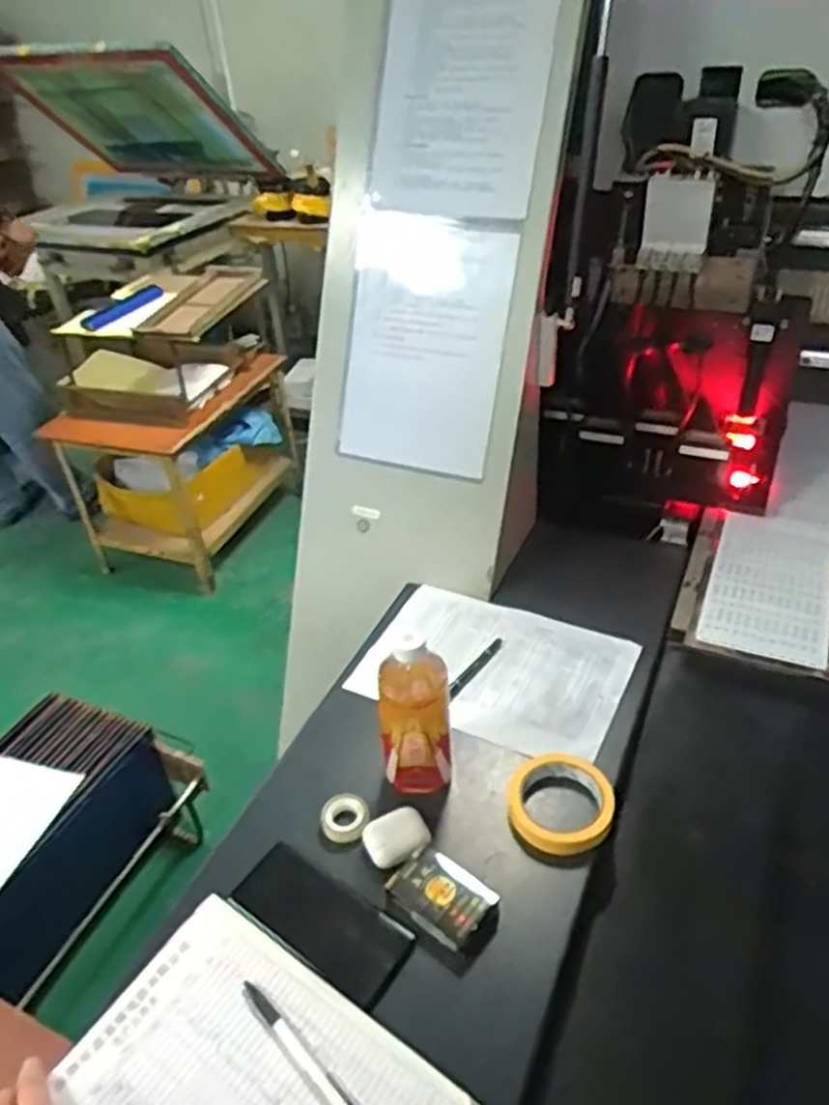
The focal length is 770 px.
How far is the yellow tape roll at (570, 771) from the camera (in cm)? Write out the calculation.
Edges: (506, 804), (615, 804)
True size parallel to the image plane ≈ 10.5 cm
Size in pixels = 615 − 506 = 109 px
Depth = focal length × true size ÷ size in pixels = 770 × 10.5 ÷ 109 = 74.2 cm
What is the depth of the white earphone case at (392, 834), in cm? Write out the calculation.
Edges: (366, 853), (424, 822)
True size parallel to the image plane ≈ 6.2 cm
Size in pixels = √((424 − 366)² + (853 − 822)²) = 66 px
Depth = focal length × true size ÷ size in pixels = 770 × 6.2 ÷ 66 = 72.3 cm
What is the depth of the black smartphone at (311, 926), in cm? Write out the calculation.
Edges: (250, 872), (394, 977)
True size parallel to the image plane ≈ 15.4 cm
Size in pixels = √((394 − 250)² + (977 − 872)²) = 178 px
Depth = focal length × true size ÷ size in pixels = 770 × 15.4 ÷ 178 = 66.6 cm
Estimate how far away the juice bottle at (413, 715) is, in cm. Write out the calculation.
Edges: (410, 634), (417, 795)
True size parallel to the image plane ≈ 15.6 cm
Size in pixels = √((417 − 410)² + (795 − 634)²) = 161 px
Depth = focal length × true size ÷ size in pixels = 770 × 15.6 ÷ 161 = 74.6 cm
